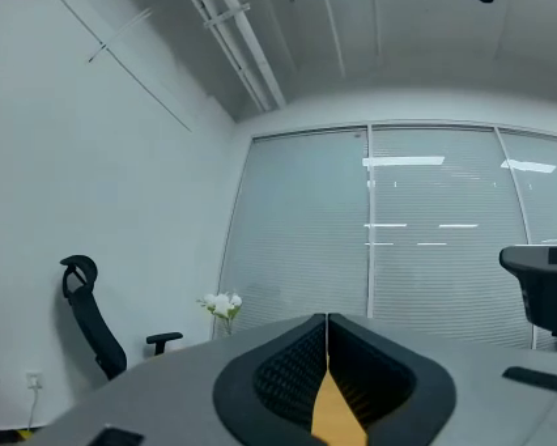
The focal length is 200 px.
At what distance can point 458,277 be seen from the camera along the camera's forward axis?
82.7 centimetres

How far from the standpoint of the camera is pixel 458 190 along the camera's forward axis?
0.965 m

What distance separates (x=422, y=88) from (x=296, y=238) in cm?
183.0

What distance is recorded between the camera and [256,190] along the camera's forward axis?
5.366ft

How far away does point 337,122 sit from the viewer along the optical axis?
1523 millimetres

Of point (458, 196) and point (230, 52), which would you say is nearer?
point (458, 196)

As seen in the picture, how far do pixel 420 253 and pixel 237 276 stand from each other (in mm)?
1266

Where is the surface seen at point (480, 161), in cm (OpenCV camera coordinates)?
(144.5, -46.7, 93.1)

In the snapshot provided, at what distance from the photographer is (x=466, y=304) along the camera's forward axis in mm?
761

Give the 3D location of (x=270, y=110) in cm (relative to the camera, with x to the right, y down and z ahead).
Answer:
(-12.6, -116.1, 191.2)

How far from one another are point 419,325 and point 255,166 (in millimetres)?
1699

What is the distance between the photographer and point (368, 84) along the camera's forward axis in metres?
1.556

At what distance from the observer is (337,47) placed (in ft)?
4.426

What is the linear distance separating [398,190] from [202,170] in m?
1.555

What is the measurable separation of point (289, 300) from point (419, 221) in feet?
3.227

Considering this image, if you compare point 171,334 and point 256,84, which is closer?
point 171,334

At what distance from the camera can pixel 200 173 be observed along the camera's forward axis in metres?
1.650

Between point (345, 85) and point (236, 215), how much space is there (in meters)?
1.638

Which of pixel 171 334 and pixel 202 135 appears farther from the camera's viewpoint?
pixel 202 135

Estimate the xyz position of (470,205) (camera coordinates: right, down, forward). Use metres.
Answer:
(1.229, -0.113, 0.902)

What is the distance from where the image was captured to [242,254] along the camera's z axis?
59.19 inches
